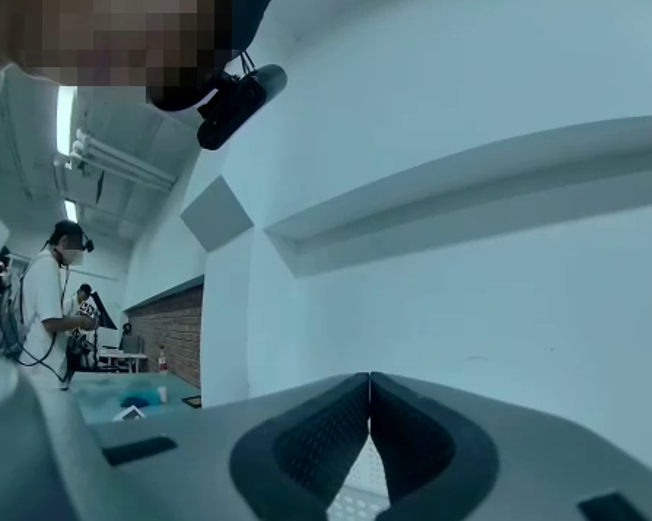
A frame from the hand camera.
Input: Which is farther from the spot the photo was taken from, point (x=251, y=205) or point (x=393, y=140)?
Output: That's point (x=251, y=205).
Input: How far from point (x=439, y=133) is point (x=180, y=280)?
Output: I'd say 158 cm.
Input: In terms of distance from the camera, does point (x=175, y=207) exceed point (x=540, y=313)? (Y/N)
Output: Y
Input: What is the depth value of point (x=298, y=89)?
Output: That's 92 cm.
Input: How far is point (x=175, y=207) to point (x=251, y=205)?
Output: Approximately 179 cm.
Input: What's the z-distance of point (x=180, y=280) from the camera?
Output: 136 cm from the camera.
